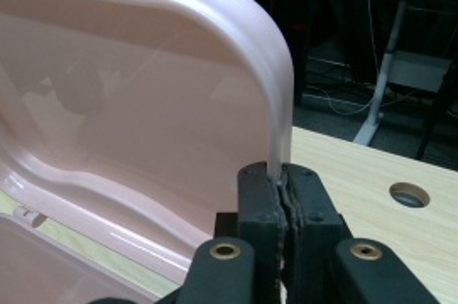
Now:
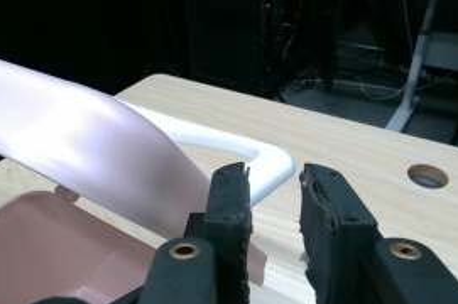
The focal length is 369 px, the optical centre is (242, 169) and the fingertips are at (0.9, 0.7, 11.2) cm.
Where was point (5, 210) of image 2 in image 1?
out of view
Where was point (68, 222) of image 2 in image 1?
[27, 249]
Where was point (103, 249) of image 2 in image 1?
[67, 279]
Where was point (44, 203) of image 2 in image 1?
[0, 228]
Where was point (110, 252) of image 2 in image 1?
[75, 282]
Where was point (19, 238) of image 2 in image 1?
out of view
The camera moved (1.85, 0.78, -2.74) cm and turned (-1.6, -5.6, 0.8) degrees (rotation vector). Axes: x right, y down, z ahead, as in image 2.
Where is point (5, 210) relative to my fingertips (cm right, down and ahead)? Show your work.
Same point in image 1: out of view, so can't triangulate
Depth ≈ 27.9 cm
Right of the camera ≈ -18.1 cm
Down from the camera ≈ 3.1 cm
Offset = (right, down, depth) − fingertips = (-18.1, 3.1, 27.9) − (0.9, 0.7, 11.2) = (-19.0, 2.4, 16.7) cm
Would closing now pinch that exact spot? no
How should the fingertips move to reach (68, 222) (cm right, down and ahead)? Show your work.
Same point in image 1: (27, 249)
Lens distortion: small, but the parallax is too slight for a reliable depth
Depth ≈ 29.1 cm
Right of the camera = (x − centre x) × depth / focal length = (68 − 242) × 29.1 / 369 = -13.7 cm
Down from the camera = (y − centre y) × depth / focal length = (222 − 169) × 29.1 / 369 = 4.2 cm
Offset = (right, down, depth) − fingertips = (-13.7, 4.2, 29.1) − (0.9, 0.7, 11.2) = (-14.6, 3.5, 17.9) cm
Would closing now pinch that exact spot? no
